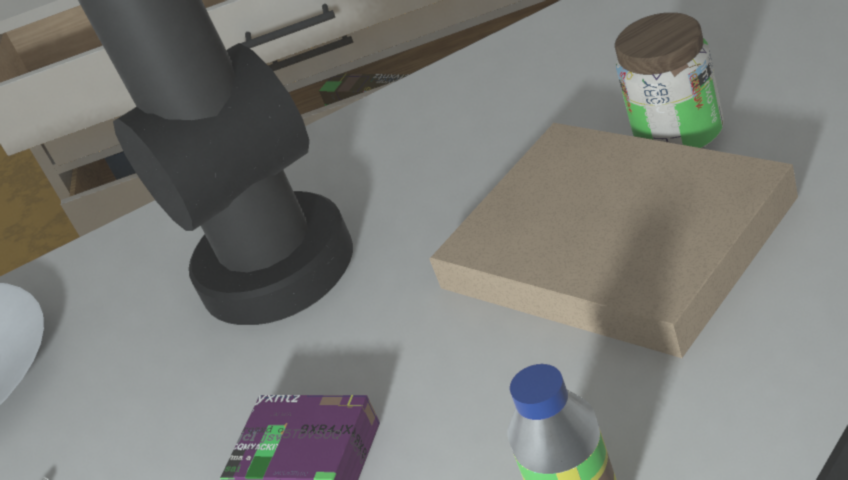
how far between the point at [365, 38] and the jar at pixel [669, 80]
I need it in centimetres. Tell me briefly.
Around 99 cm, point to point.
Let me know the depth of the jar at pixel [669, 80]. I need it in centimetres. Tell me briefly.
The camera is 97 cm from the jar at pixel [669, 80].
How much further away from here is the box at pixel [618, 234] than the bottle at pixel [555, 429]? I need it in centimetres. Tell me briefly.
Something like 21 cm.
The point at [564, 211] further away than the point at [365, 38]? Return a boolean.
False
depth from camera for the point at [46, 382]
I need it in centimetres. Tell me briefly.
Its depth is about 105 cm.
